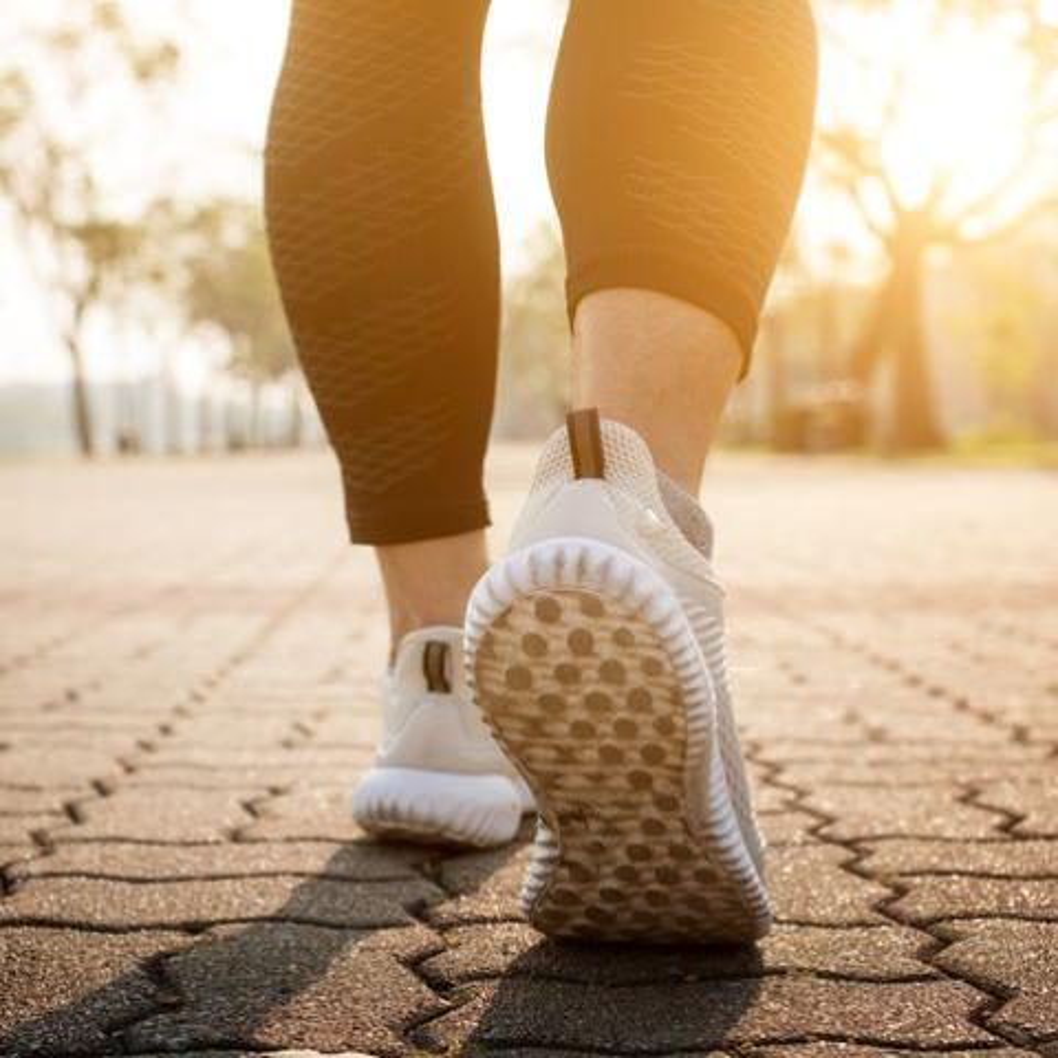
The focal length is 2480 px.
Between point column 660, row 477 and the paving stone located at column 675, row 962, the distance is 197 mm.
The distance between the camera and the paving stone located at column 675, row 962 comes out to 1000 mm.
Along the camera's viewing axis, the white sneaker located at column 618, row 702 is 931 mm out.
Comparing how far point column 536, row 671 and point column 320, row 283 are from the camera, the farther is point column 320, row 283.
